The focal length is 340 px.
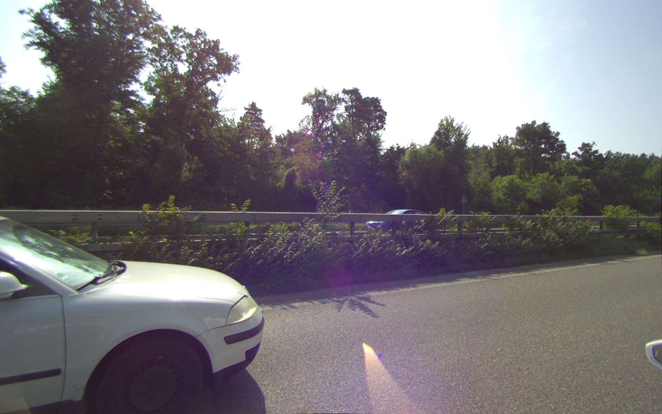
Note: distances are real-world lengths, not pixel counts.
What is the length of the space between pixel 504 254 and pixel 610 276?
7.96 feet

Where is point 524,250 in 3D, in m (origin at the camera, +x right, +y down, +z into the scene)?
(5.88, 1.23, 10.47)

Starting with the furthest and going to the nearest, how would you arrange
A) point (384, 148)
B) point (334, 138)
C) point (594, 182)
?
point (594, 182) > point (384, 148) > point (334, 138)

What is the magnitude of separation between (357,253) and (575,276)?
5.10 m

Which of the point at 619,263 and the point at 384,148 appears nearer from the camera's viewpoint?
the point at 619,263

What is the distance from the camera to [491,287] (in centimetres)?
650

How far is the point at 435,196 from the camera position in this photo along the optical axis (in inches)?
1729

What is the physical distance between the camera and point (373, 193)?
46613 mm

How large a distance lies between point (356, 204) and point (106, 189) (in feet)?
82.1

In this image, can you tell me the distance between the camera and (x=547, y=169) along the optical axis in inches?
2640

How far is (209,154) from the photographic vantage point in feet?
122

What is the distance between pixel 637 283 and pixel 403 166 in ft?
115

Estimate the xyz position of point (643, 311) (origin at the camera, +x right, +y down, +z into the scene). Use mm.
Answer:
(4735, 1499, 5193)

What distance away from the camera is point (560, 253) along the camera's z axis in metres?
11.2

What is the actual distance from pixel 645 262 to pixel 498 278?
6170 mm

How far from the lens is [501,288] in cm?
641

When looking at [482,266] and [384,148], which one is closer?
[482,266]

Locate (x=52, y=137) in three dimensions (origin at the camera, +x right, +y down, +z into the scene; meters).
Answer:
(-24.02, -5.90, 29.07)

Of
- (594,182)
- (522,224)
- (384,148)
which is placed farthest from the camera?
(594,182)

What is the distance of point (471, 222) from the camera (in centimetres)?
1036

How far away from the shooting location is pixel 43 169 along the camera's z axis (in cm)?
2732

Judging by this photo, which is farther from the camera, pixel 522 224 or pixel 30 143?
pixel 30 143

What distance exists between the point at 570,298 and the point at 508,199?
54.6m
